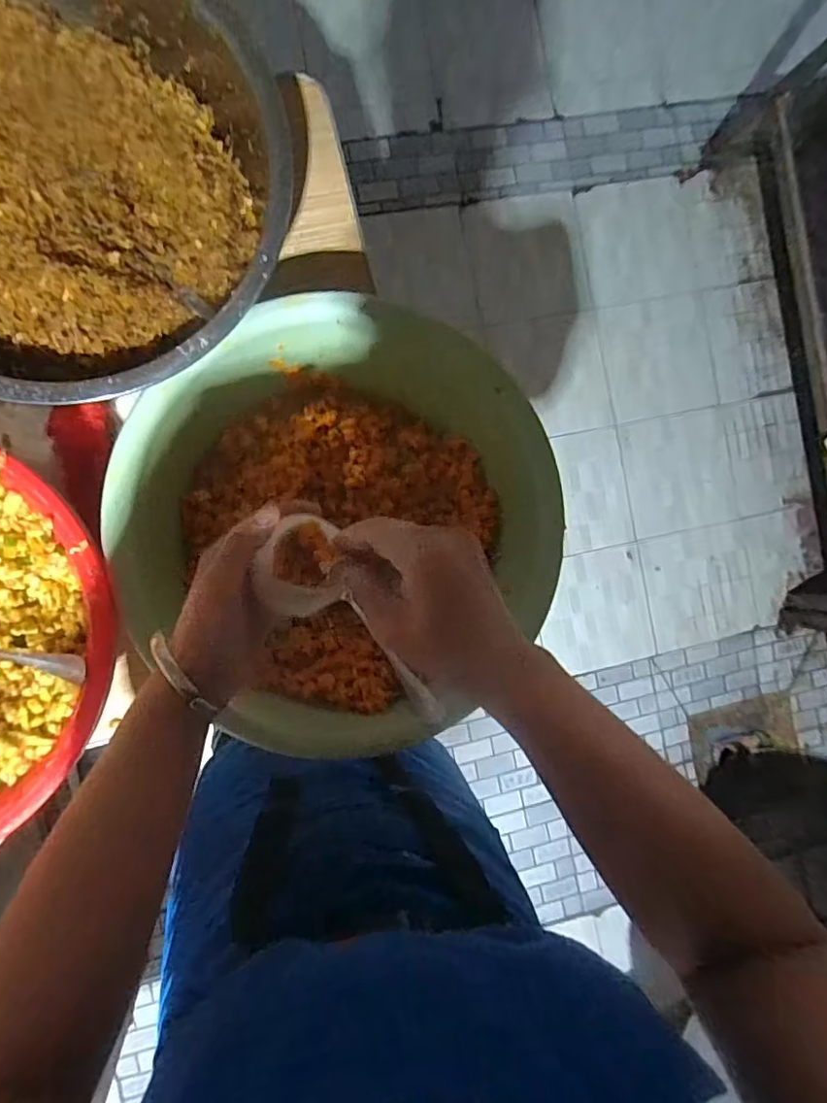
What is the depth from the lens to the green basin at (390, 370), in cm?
48.6
